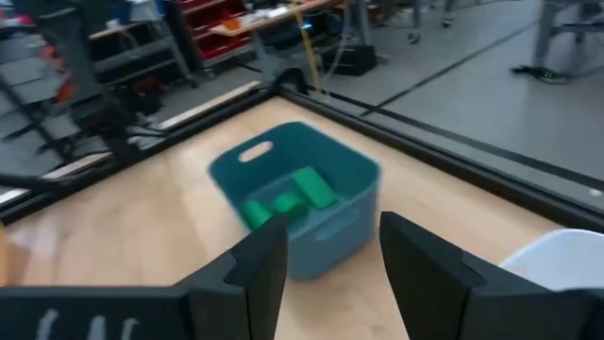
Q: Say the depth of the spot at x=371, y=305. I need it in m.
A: 0.268 m
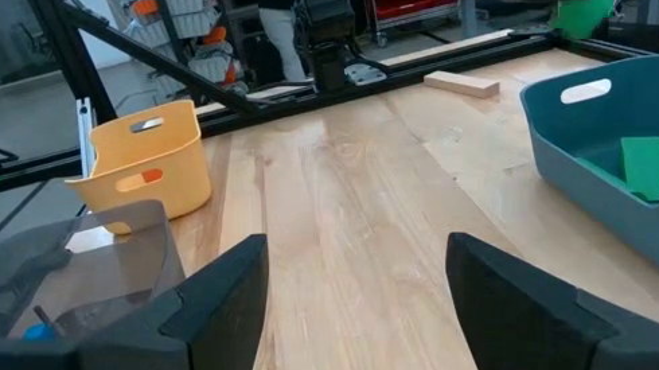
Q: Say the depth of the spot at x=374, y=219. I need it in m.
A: 0.394 m
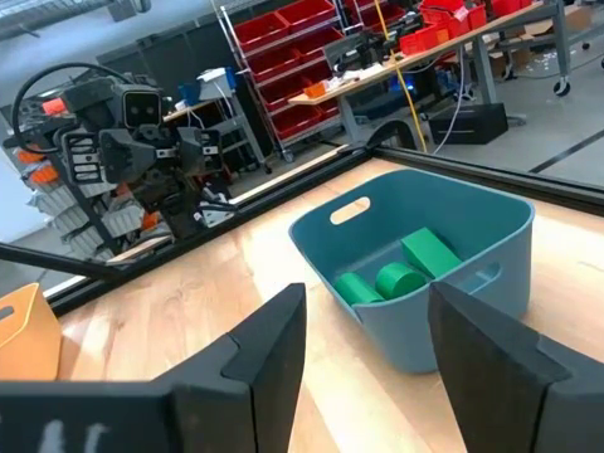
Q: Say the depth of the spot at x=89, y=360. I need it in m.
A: 0.495 m
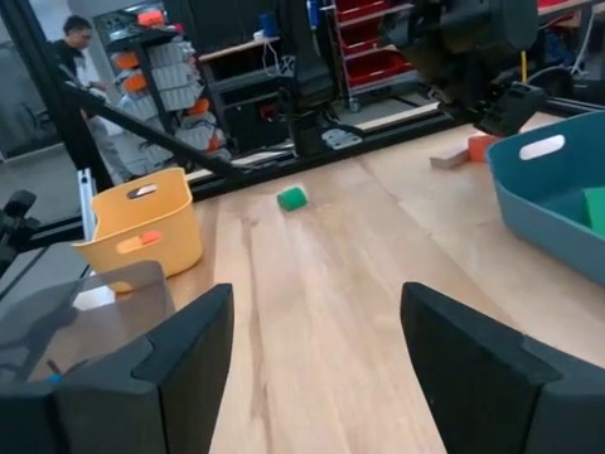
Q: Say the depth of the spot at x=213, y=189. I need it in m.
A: 0.678 m
